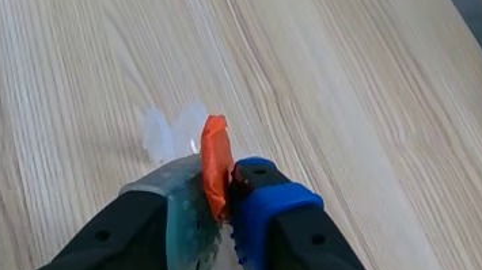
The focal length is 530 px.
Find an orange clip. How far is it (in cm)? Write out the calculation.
Location: (216, 166)
Endpoints: (213, 115), (222, 221)
Span in pixels = √((222 - 213)² + (221 - 115)²) = 106 px
True span ≈ 2.4 cm
Distance = focal length × true span / span in pixels = 530 × 2.4 / 106 = 12.0 cm
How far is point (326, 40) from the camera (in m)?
0.439
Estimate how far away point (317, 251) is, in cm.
8.6
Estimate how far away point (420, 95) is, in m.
0.436
